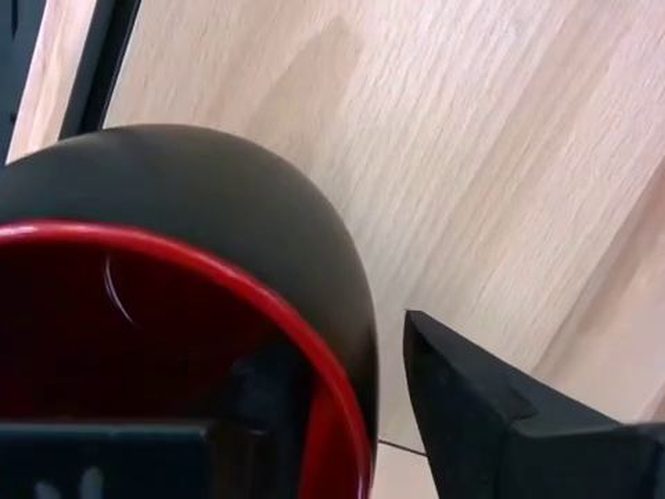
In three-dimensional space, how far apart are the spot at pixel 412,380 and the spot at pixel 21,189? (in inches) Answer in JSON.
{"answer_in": 3.1}
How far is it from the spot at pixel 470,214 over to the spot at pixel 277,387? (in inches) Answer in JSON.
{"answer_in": 5.0}
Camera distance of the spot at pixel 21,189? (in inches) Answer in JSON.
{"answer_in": 2.6}
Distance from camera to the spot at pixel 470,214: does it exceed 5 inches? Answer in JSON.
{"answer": true}
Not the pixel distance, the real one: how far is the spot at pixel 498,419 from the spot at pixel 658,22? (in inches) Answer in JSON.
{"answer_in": 6.8}
